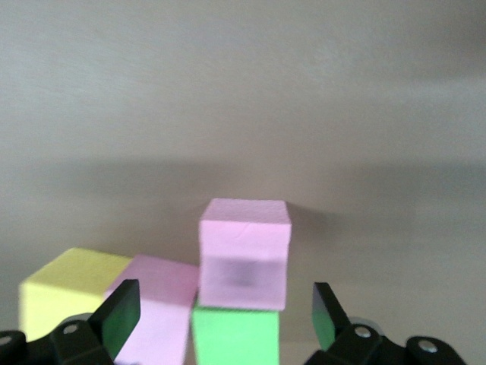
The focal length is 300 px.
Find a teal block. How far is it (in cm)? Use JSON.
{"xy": [230, 336], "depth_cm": 20.5}
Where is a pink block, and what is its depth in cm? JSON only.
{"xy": [244, 233], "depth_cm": 18.6}
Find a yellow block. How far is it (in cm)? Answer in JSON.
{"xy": [68, 288], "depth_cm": 20.8}
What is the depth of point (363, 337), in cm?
10.1
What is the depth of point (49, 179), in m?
0.247
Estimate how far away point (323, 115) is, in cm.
22.4
